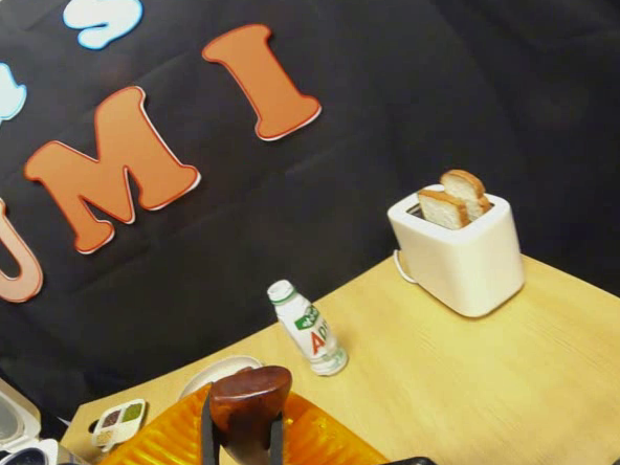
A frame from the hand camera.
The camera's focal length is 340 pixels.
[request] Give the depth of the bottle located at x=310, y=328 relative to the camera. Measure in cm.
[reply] ~46.6 cm
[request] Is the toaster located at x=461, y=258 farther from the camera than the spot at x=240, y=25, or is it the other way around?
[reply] The spot at x=240, y=25
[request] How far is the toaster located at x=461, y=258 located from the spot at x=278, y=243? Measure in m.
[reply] ~0.468 m
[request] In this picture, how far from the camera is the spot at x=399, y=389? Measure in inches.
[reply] ~16.2 in
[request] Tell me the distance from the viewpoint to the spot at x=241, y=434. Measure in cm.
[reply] ~10.3 cm
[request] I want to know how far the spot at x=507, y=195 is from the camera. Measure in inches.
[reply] ~34.4 in
